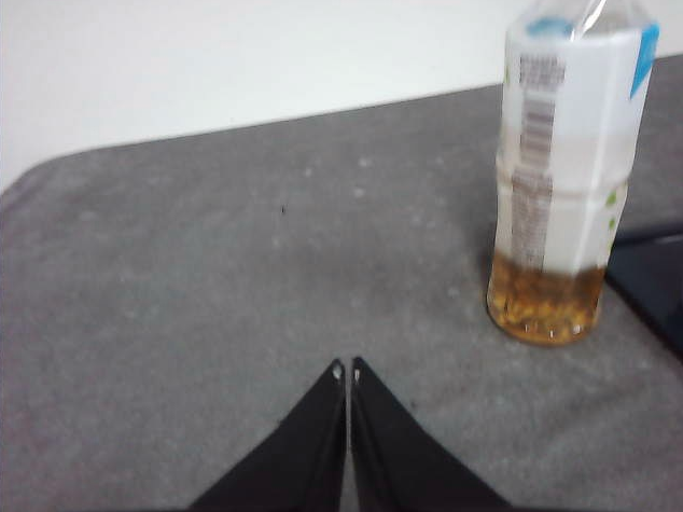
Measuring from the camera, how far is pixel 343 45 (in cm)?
64.6

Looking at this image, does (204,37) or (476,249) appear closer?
(476,249)

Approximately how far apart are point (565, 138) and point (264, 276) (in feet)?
0.79

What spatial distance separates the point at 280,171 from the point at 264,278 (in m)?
0.20

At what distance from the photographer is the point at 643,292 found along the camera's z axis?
304mm

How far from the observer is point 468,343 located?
0.971 feet

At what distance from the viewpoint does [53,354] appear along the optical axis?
0.34 m

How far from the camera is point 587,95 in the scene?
7.71 inches

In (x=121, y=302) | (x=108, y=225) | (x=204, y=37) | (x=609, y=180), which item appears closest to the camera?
(x=609, y=180)

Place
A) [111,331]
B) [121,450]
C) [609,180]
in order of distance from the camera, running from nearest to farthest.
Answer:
[609,180] → [121,450] → [111,331]

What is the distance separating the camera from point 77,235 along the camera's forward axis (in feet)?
1.57

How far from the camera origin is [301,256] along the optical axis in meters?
0.40

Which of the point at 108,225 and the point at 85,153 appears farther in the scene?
the point at 85,153

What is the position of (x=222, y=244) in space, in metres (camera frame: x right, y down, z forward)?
(-0.104, -0.010, 0.431)

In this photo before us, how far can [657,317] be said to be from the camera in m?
0.28

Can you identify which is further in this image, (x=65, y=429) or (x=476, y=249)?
(x=476, y=249)

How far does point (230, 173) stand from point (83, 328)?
0.26m

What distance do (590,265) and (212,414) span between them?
217mm

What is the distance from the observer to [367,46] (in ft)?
2.13

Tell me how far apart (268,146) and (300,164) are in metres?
0.08

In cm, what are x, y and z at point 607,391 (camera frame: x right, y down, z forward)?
(13.9, 7.1, 25.5)

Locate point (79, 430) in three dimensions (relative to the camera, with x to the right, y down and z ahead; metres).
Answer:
(-0.149, 0.099, 0.282)

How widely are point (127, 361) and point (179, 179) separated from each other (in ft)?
0.95
